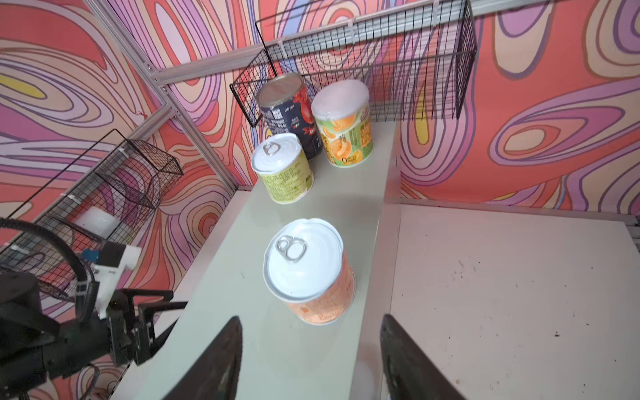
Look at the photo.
* **the orange can span across:** 0.094 m
* **depth at the orange can:** 0.189 m
